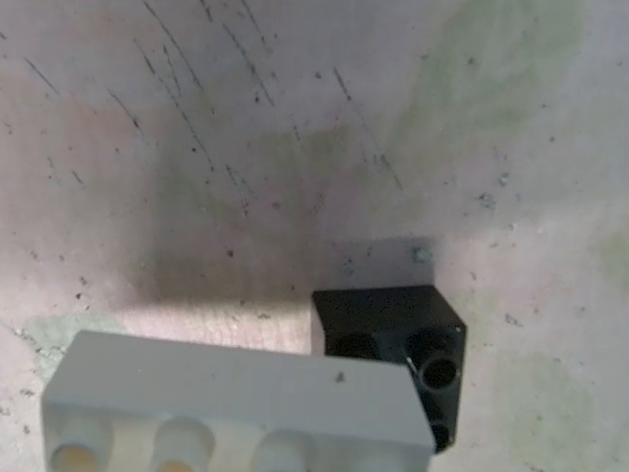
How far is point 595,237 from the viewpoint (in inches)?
5.63

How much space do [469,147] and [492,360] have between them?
5.6cm

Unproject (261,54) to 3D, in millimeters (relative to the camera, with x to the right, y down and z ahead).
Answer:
(-12, -38, 113)

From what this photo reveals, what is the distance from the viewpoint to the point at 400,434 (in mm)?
85

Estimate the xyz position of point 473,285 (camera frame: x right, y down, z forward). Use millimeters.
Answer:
(39, 11, 142)

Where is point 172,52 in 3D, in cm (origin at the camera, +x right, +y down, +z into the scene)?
(-3.2, -3.8, 10.9)

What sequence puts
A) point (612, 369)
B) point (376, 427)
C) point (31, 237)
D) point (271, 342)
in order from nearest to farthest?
point (376, 427) → point (31, 237) → point (271, 342) → point (612, 369)

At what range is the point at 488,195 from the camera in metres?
0.134

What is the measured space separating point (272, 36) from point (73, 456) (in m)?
0.086

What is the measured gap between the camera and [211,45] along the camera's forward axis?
0.110 metres

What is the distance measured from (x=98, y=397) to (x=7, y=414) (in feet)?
0.261

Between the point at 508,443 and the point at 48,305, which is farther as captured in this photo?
the point at 508,443

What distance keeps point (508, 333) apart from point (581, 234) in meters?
0.030

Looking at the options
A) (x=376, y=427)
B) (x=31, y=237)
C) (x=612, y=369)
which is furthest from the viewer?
(x=612, y=369)

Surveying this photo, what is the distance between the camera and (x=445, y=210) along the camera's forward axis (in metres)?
0.134

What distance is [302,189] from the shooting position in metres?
0.125

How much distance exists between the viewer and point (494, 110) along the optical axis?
12.7cm

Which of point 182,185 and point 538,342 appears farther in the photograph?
point 538,342

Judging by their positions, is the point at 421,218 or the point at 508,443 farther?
the point at 508,443

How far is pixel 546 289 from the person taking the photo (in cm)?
14.6

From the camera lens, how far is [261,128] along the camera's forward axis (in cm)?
11.8
